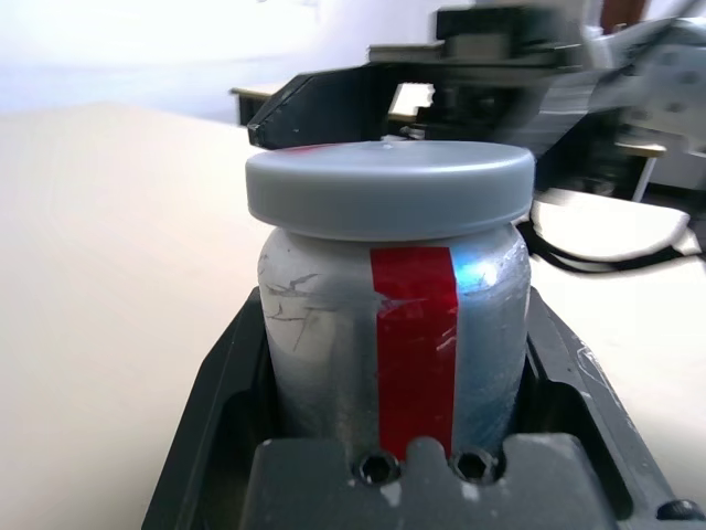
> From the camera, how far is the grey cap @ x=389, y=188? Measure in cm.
about 7 centimetres
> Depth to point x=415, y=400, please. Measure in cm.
about 8 centimetres
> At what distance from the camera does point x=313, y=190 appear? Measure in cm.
about 7 centimetres
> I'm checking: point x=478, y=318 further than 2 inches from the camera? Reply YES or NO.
YES
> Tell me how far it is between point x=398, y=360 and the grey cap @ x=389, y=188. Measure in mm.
about 30 millimetres
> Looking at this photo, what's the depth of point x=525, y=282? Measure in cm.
about 8 centimetres
